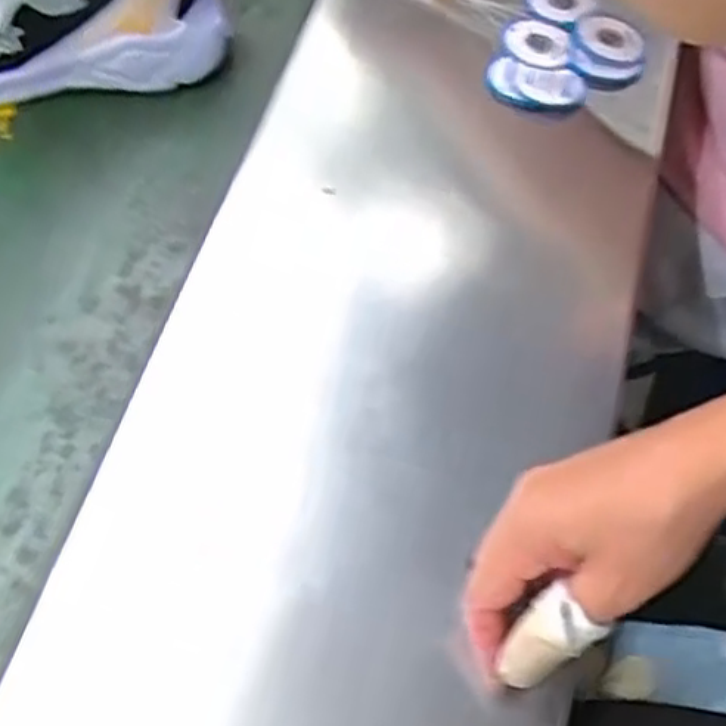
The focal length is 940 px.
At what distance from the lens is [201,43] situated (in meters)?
0.57

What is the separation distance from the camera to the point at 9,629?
1.431ft

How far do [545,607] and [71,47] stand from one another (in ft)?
1.38

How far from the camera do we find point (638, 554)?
34.6cm

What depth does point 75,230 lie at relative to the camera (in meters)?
0.54

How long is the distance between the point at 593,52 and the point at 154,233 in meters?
0.29

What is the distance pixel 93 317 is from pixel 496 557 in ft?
0.86

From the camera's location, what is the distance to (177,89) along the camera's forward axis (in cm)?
59.6

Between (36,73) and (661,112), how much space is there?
37.8 centimetres

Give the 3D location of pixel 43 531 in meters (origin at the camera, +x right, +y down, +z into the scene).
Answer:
(-0.155, 0.082, 0.458)

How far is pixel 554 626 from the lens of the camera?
0.37 metres

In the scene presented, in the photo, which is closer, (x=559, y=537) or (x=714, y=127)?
(x=559, y=537)

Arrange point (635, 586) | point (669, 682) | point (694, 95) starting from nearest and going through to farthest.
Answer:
1. point (635, 586)
2. point (669, 682)
3. point (694, 95)

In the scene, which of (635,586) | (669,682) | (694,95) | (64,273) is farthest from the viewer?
(694,95)

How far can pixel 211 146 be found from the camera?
22.62 inches

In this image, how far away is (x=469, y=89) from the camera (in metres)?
0.63

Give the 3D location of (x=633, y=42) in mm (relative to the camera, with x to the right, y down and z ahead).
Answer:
(167, -198, 573)

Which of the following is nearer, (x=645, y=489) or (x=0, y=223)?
(x=645, y=489)

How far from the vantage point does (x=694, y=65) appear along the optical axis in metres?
0.57

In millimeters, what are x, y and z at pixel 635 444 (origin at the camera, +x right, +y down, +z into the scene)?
(107, 32, 366)

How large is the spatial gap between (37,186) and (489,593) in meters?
0.36

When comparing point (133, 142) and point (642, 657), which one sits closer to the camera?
point (642, 657)

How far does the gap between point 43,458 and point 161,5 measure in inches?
10.78
